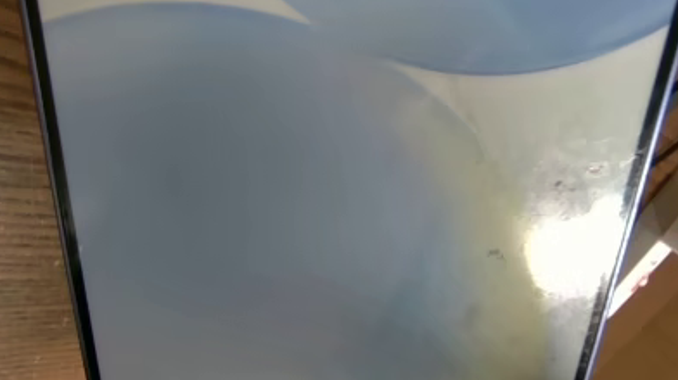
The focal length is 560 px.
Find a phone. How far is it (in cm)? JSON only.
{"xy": [345, 235], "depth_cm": 7.5}
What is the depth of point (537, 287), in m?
0.078
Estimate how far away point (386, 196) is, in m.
0.073
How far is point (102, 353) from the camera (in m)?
0.083
